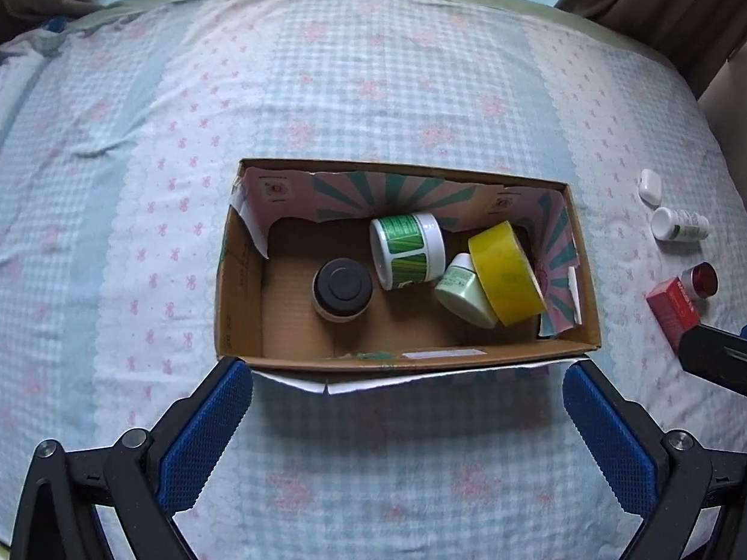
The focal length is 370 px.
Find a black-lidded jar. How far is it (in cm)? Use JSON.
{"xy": [342, 289], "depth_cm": 31.8}
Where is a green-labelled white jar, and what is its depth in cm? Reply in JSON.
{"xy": [407, 250], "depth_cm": 32.4}
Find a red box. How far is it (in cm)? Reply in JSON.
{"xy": [672, 303], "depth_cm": 39.1}
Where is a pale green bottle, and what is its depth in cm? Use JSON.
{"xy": [462, 292], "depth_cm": 31.9}
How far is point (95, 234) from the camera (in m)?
0.33
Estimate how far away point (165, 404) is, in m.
0.29
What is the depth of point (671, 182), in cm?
51.0
